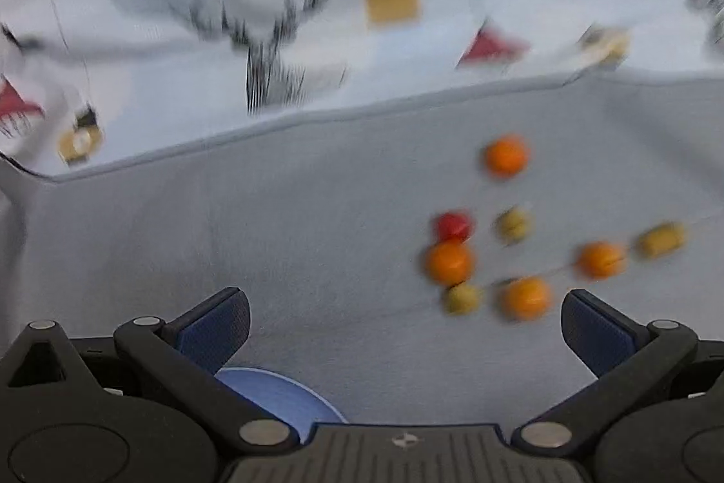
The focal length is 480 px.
How wide is the small orange at column 449, row 262, so I know how far to open the claw?
a: 72 mm
b: 40 mm
c: 130 mm
d: 234 mm

b

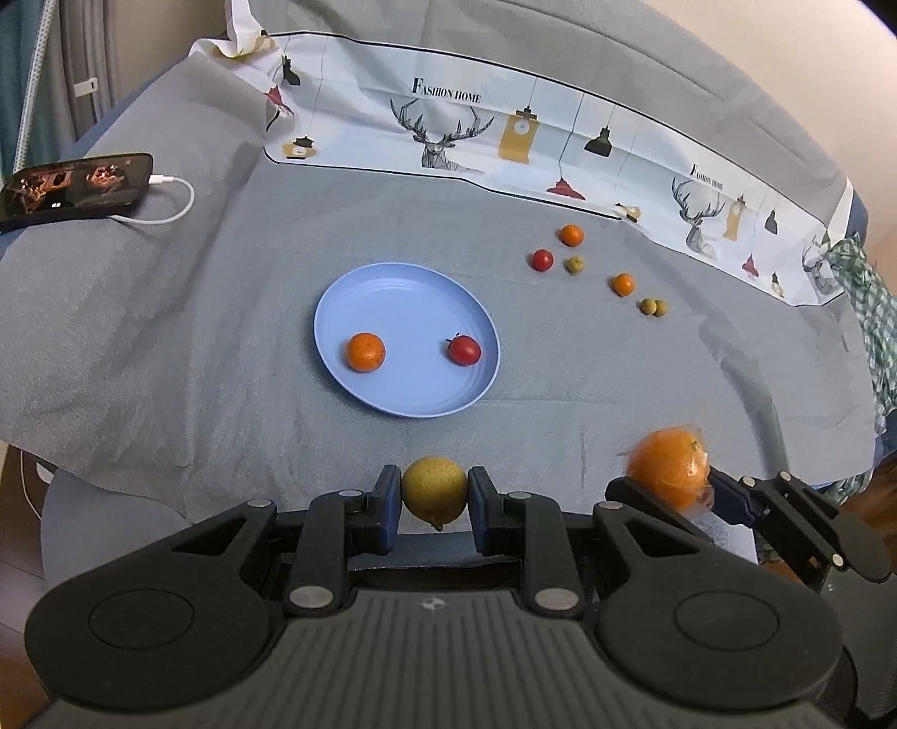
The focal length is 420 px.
How wide is the blue plate at column 412, row 307, so I know how far to open the claw?
a: 909 mm
b: 422 mm
c: 196 mm
d: 1959 mm

c

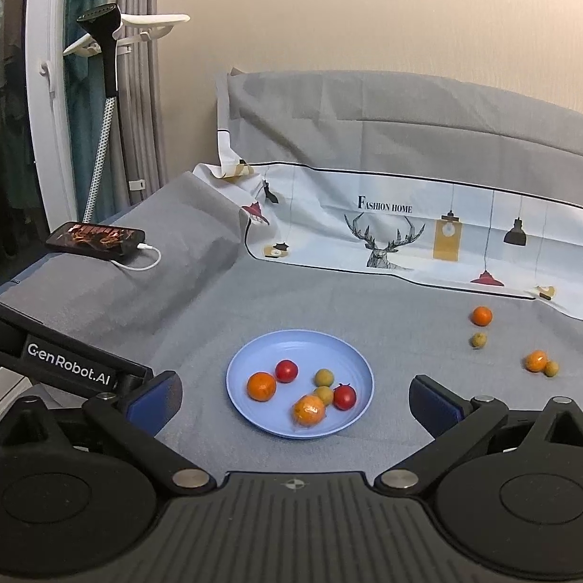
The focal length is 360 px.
How wide is the orange at column 261, row 386, so I know how far to open the claw?
a: 38 mm
b: 11 mm
c: 20 mm

a

